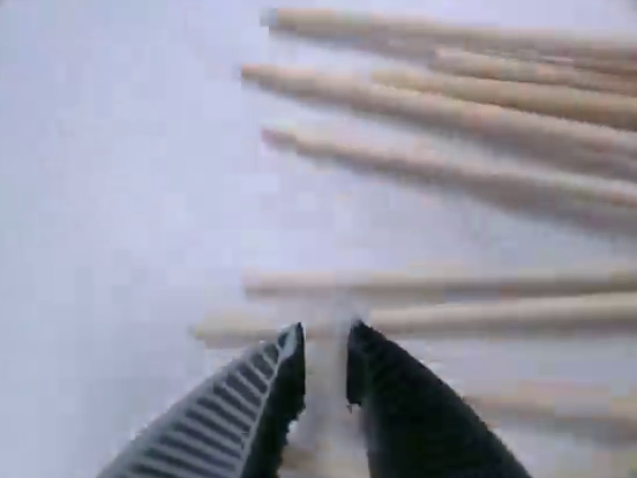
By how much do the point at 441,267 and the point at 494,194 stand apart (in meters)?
0.02

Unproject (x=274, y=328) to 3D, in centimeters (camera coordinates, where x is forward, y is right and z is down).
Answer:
(14.0, -1.2, 2.4)

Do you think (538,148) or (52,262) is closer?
(538,148)

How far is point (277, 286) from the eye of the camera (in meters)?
0.14

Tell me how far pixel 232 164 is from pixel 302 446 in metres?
0.08

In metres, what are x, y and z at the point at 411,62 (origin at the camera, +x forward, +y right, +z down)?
(0.137, 0.024, -0.046)

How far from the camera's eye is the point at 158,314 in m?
0.15

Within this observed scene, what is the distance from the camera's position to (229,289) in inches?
5.76

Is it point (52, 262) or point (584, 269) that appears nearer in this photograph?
point (584, 269)

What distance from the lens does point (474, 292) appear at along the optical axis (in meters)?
0.12

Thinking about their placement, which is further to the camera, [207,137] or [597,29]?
[207,137]

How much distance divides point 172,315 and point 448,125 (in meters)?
0.09

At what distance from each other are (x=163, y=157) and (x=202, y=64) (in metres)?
0.03

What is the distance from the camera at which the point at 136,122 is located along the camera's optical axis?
0.534 feet

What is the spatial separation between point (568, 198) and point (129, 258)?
0.12 meters

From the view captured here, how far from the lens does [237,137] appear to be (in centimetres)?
15.1

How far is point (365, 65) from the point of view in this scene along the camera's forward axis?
0.462 feet

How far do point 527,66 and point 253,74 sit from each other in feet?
0.24

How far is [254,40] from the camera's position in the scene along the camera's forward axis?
0.15m

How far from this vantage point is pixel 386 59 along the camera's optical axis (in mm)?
139

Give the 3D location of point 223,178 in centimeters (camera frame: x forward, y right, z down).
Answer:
(15.1, -2.7, -1.7)
